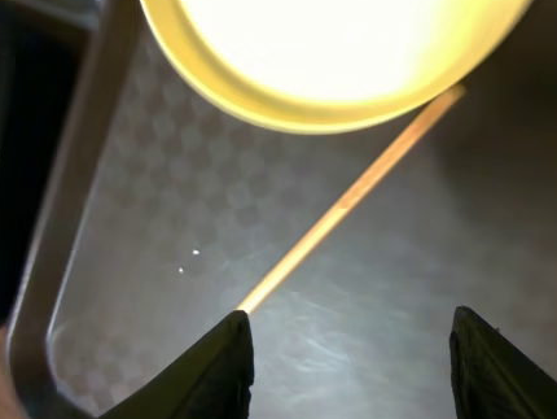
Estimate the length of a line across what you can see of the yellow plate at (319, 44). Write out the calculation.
Actual size ≈ 15.1 cm
Edge pixels: (161, 46), (495, 46)
Apparent size = 495 - 161 = 334 px
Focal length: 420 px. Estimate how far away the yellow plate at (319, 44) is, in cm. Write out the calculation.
Distance from the camera = focal length * actual size / apparent size = 420 * 15.1 / 334 = 19.0 cm
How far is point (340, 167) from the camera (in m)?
0.20
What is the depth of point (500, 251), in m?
0.19
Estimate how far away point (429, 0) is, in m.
0.19
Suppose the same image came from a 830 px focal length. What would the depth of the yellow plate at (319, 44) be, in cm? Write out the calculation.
Distance from the camera = focal length * actual size / apparent size = 830 * 15.1 / 334 = 37.5 cm
